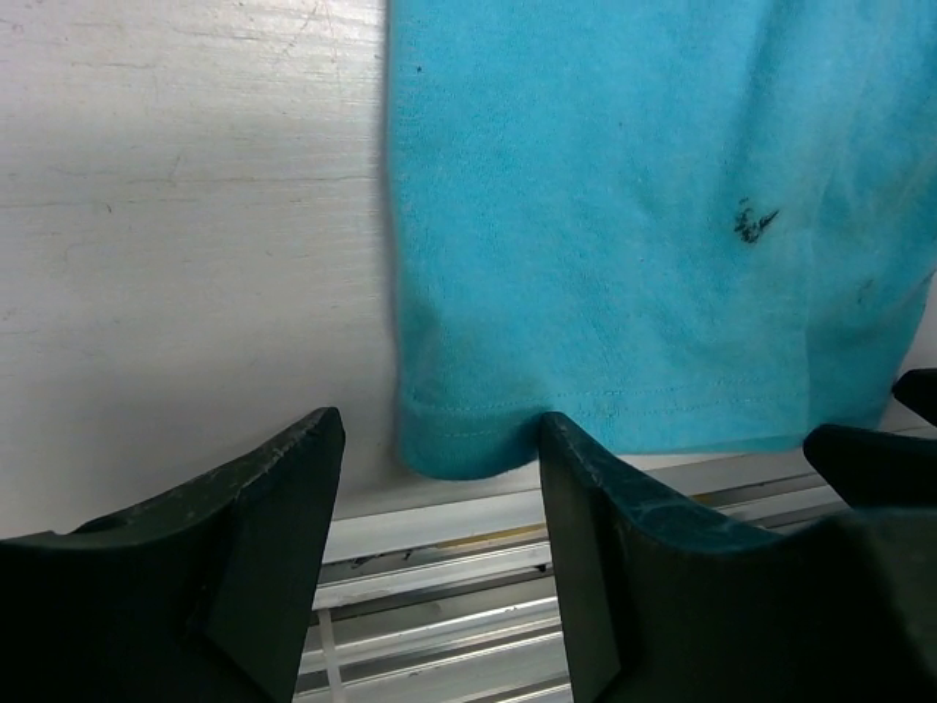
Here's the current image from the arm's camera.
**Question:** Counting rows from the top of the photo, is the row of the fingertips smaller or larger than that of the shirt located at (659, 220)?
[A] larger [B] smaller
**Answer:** A

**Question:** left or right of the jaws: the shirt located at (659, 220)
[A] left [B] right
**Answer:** B

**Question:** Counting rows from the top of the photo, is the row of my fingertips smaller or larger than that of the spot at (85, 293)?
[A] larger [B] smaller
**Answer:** A

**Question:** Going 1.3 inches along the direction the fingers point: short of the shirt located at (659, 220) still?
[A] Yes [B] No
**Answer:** A

